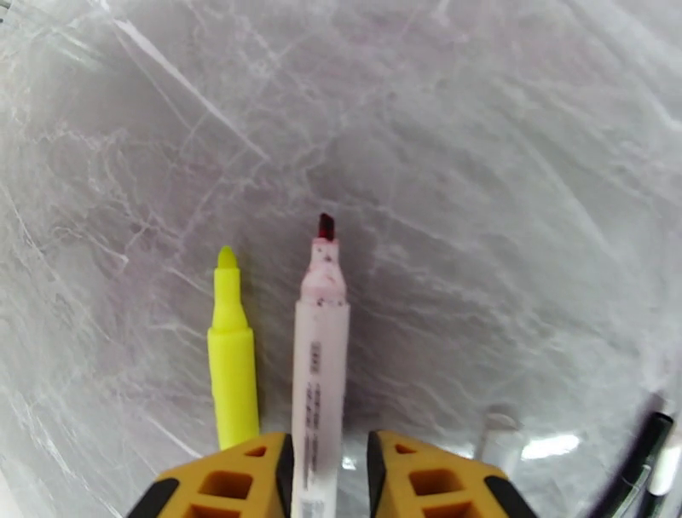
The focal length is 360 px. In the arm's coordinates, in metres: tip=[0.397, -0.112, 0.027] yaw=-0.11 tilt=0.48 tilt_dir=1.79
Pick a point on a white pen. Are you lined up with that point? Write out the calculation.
White pen: at (319, 366)
Spot straight below the gripper: (345, 428)
Gap right in the picture ~ -0.007 m
Gap up in the picture ~ 0.021 m
Picture right, in the arm's axes = (cos(yaw), sin(yaw)) = (cos(-0.11), sin(-0.11)) = (0.994, -0.110)
Picture up, in the arm's axes = (-sin(yaw), cos(yaw)) = (0.110, 0.994)
Move = gap right * picture right + gap up * picture up = -0.007 * (0.994, -0.110) + 0.021 * (0.110, 0.994) = (-0.005, 0.022) m
New position = tip + move = (0.397, -0.112) + (-0.005, 0.022) = (0.392, -0.090) m
Distance to move = sqrt((-0.005)**2 + 0.022**2) = 0.023 m
Lined up (within 0.02 m)? 0.023 >= 0.02, so no
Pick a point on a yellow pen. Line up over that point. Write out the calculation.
Yellow pen: at (232, 374)
Spot straight below the gripper: (345, 428)
Gap right in the picture ~ -0.035 m
Gap up in the picture ~ 0.015 m
Picture right, in the arm's axes = (cos(yaw), sin(yaw)) = (cos(-0.11), sin(-0.11)) = (0.994, -0.110)
Picture up, in the arm's axes = (-sin(yaw), cos(yaw)) = (0.110, 0.994)
Move = gap right * picture right + gap up * picture up = -0.035 * (0.994, -0.110) + 0.015 * (0.110, 0.994) = (-0.033, 0.019) m
New position = tip + move = (0.397, -0.112) + (-0.033, 0.019) = (0.364, -0.093) m
Distance to move = sqrt((-0.033)**2 + 0.019**2) = 0.038 m
Lined up before moving (within 0.02 m)? 0.038 >= 0.02, so no
